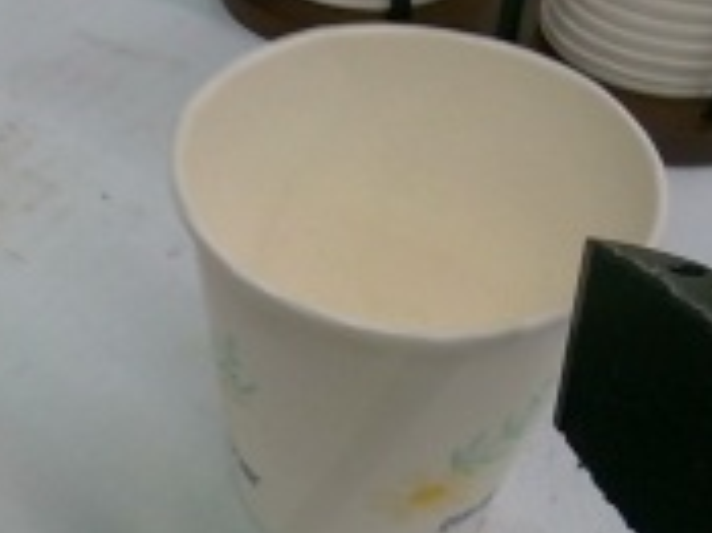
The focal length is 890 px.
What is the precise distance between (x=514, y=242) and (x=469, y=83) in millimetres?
28

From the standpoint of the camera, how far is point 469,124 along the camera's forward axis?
0.16 m

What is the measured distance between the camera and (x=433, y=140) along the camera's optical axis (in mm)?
162

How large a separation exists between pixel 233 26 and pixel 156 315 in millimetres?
143

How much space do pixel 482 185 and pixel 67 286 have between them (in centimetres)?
11.1

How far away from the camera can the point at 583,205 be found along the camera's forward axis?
0.15 metres

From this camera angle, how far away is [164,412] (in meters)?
0.19

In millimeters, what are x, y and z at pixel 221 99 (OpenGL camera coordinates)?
(-21, 26, -140)

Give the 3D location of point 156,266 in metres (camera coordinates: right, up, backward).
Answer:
(-0.052, 0.000, -0.226)

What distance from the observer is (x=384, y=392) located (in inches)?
4.73

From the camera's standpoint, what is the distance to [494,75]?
0.16 meters

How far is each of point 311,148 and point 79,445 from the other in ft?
0.27

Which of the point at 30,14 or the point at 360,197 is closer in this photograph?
the point at 360,197

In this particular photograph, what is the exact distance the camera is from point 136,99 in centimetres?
28.2

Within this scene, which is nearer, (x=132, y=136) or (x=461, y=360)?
(x=461, y=360)

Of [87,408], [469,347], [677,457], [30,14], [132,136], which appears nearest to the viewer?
[677,457]

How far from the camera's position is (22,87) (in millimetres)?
284
